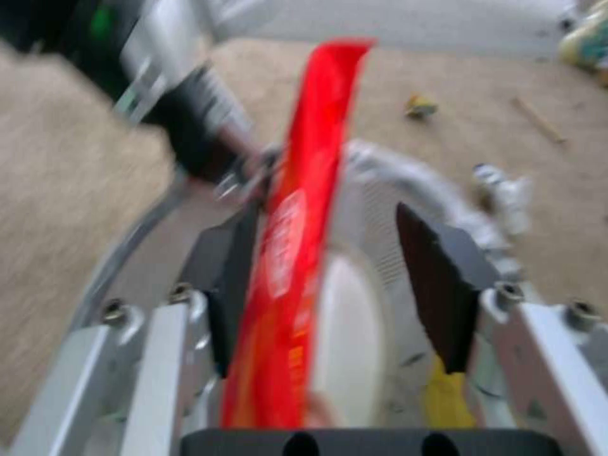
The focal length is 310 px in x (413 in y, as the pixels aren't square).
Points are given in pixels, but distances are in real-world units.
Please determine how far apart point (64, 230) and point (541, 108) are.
About 157.9 centimetres

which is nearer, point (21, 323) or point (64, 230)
Point (21, 323)

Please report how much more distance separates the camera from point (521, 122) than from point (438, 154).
About 26.3 centimetres

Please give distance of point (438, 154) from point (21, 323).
About 91.5 centimetres

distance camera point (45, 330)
About 41.7 centimetres

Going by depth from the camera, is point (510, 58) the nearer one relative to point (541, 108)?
No

